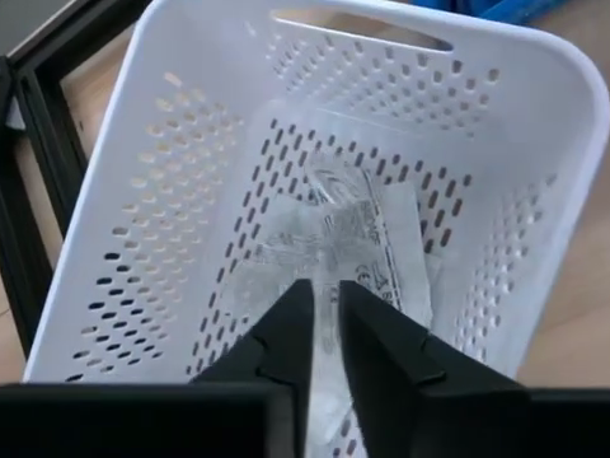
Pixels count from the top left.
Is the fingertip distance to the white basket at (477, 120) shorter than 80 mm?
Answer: Nope.
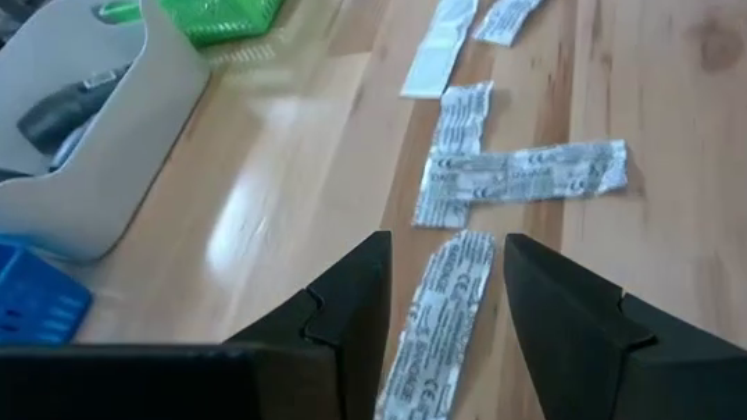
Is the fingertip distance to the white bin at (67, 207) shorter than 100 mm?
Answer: Nope.
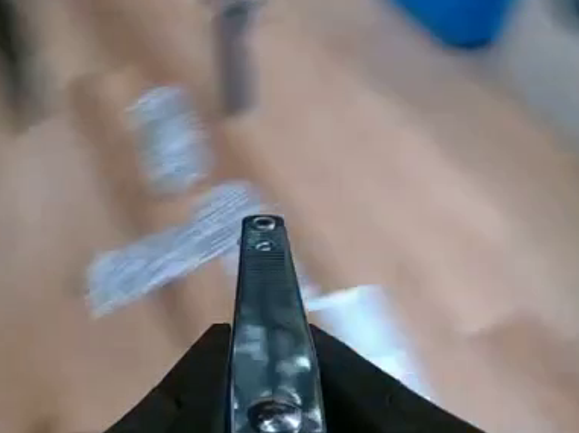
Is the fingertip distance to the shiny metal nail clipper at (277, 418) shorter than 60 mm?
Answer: Yep.
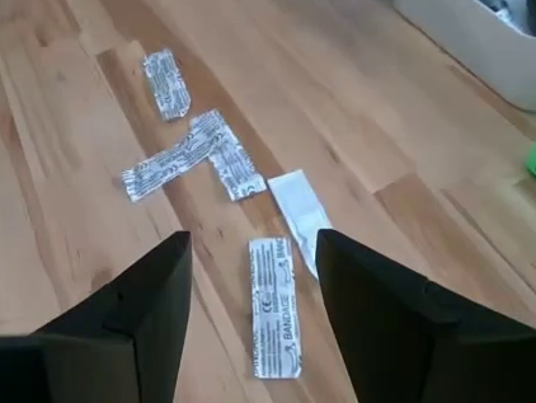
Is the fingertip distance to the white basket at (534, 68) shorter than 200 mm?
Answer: Nope.
